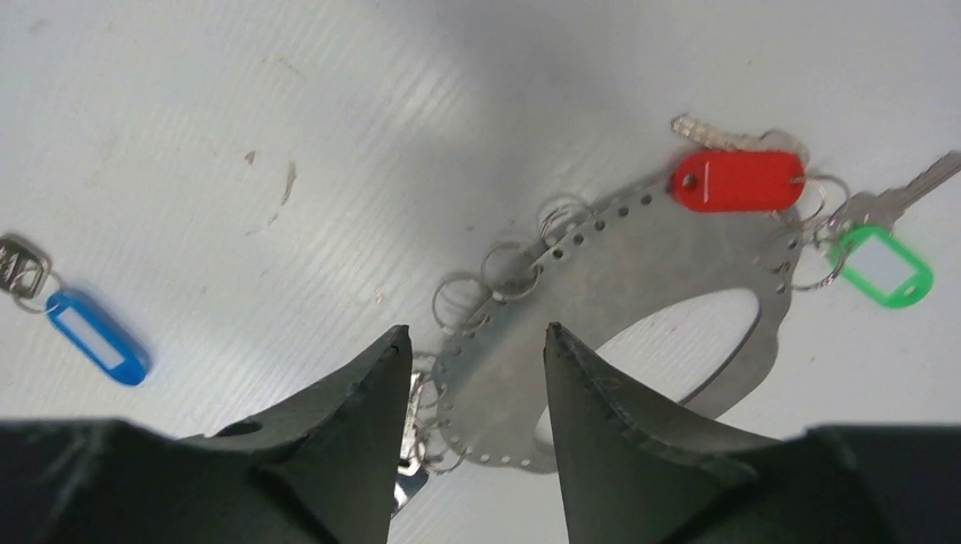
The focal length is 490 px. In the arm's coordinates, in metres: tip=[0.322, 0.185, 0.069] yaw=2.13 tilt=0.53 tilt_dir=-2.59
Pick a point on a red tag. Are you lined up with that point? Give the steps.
Red tag: at (725, 180)
Where the gripper would land: (477, 275)
Gap right in the image ≈ 0.091 m
Gap up in the image ≈ 0.038 m
Image right, in the arm's axes = (cos(yaw), sin(yaw)) = (cos(2.13), sin(2.13)) = (-0.531, 0.848)
Image up, in the arm's axes = (-sin(yaw), cos(yaw)) = (-0.848, -0.531)
Move = gap right * image right + gap up * image up = 0.091 * (-0.531, 0.848) + 0.038 * (-0.848, -0.531) = (-0.081, 0.057) m
New position = tip + move = (0.322, 0.185) + (-0.081, 0.057) = (0.241, 0.242) m
Length of the move = sqrt((-0.081)^2 + 0.057^2) = 0.099 m
Lined up (within 0.02 m)? 0.099 >= 0.02, so no
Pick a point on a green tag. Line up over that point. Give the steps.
Green tag: at (885, 271)
Where the gripper would land: (477, 275)
Gap right in the image ≈ 0.168 m
Gap up in the image ≈ 0.000 m
Image right, in the arm's axes = (cos(yaw), sin(yaw)) = (cos(2.13), sin(2.13)) = (-0.531, 0.848)
Image up, in the arm's axes = (-sin(yaw), cos(yaw)) = (-0.848, -0.531)
Move = gap right * image right + gap up * image up = 0.168 * (-0.531, 0.848) + 0.000 * (-0.848, -0.531) = (-0.089, 0.142) m
New position = tip + move = (0.322, 0.185) + (-0.089, 0.142) = (0.233, 0.327) m
Length of the move = sqrt((-0.089)^2 + 0.142^2) = 0.168 m
Already lined up (within 0.02 m)? 0.168 >= 0.02, so no
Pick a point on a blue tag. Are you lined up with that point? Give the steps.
Blue tag: at (98, 337)
Where the gripper would land: (477, 275)
Gap right in the image ≈ -0.162 m
Gap up in the image ≈ -0.026 m
Image right, in the arm's axes = (cos(yaw), sin(yaw)) = (cos(2.13), sin(2.13)) = (-0.531, 0.848)
Image up, in the arm's axes = (-sin(yaw), cos(yaw)) = (-0.848, -0.531)
Move = gap right * image right + gap up * image up = -0.162 * (-0.531, 0.848) + (-0.026) * (-0.848, -0.531) = (0.108, -0.124) m
New position = tip + move = (0.322, 0.185) + (0.108, -0.124) = (0.430, 0.061) m
Length of the move = sqrt(0.108^2 + (-0.124)^2) = 0.164 m
Lined up (within 0.02 m)? 0.164 >= 0.02, so no
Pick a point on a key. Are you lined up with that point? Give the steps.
Key: at (872, 209)
Where the gripper would land: (477, 275)
Gap right in the image ≈ 0.156 m
Gap up in the image ≈ 0.026 m
Image right, in the arm's axes = (cos(yaw), sin(yaw)) = (cos(2.13), sin(2.13)) = (-0.531, 0.848)
Image up, in the arm's axes = (-sin(yaw), cos(yaw)) = (-0.848, -0.531)
Move = gap right * image right + gap up * image up = 0.156 * (-0.531, 0.848) + 0.026 * (-0.848, -0.531) = (-0.105, 0.118) m
New position = tip + move = (0.322, 0.185) + (-0.105, 0.118) = (0.217, 0.303) m
Length of the move = sqrt((-0.105)^2 + 0.118^2) = 0.158 m
Lined up (within 0.02 m)? 0.158 >= 0.02, so no
